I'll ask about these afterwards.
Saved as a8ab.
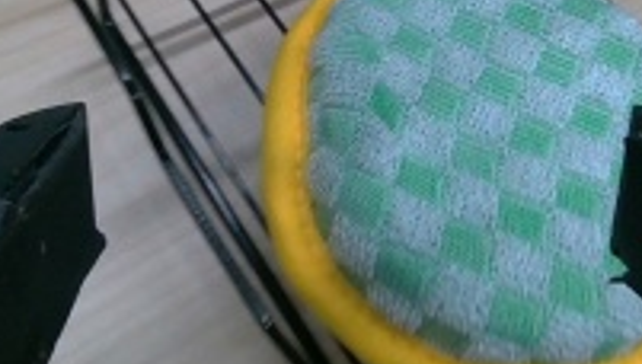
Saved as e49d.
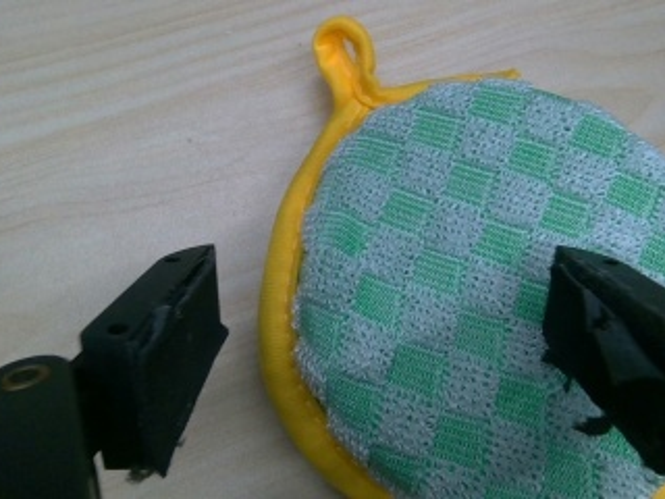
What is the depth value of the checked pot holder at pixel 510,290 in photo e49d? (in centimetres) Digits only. 10.8
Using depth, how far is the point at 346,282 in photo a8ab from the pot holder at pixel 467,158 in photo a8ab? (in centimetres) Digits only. 3.8
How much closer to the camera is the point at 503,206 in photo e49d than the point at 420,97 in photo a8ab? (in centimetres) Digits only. 4.9
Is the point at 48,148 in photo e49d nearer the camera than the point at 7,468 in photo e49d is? no
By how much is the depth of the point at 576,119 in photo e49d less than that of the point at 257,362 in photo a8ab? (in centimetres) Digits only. 8.1
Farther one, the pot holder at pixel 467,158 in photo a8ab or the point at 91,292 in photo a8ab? point at 91,292 in photo a8ab
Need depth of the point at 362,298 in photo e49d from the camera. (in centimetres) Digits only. 10.5
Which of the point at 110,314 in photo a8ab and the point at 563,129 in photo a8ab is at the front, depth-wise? point at 563,129 in photo a8ab
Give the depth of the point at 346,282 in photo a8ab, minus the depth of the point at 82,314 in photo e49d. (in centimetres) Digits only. 2.7
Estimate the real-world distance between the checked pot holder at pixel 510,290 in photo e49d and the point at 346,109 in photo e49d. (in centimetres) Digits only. 6.8
